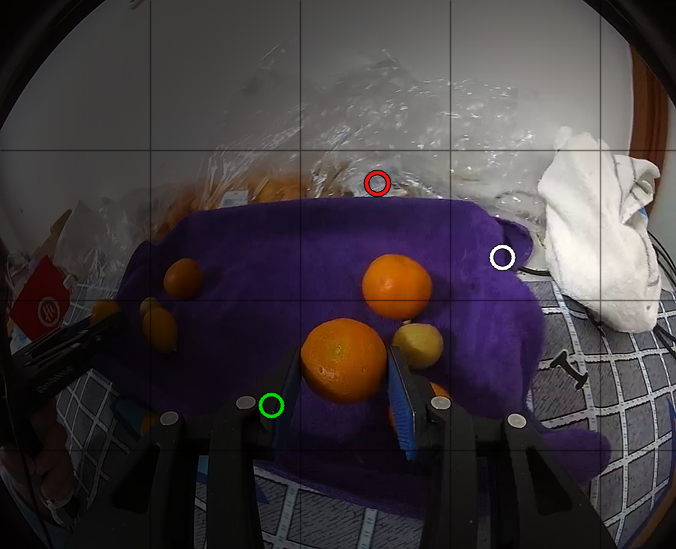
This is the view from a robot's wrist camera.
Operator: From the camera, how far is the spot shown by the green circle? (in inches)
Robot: 3.0in.
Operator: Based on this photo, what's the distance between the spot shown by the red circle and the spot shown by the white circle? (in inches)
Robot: 5.6in.
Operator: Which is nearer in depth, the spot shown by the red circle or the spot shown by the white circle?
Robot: The spot shown by the white circle.
